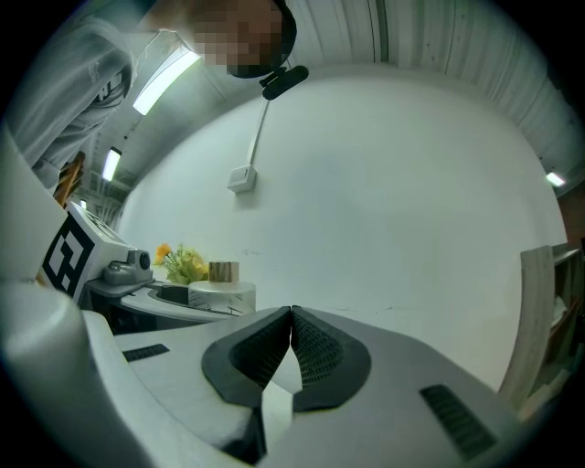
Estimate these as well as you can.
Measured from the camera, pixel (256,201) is 0.446 m away.
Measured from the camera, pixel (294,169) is 0.433 m away.
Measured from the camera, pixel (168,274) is 0.291 m away.
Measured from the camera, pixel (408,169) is 0.316 m away.
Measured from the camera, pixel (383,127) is 0.378 m away.
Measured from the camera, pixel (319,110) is 0.498 m away.
